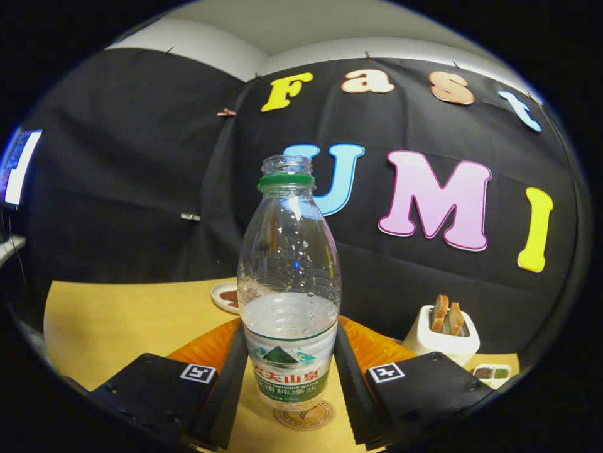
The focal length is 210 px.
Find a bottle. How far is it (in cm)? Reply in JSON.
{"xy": [289, 266], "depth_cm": 9.9}
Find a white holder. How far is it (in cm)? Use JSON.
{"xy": [426, 341], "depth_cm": 19.8}
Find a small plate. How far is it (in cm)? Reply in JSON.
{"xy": [225, 287], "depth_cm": 61.9}
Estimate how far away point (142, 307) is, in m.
0.38
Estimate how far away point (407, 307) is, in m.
0.48
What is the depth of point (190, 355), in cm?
8.4
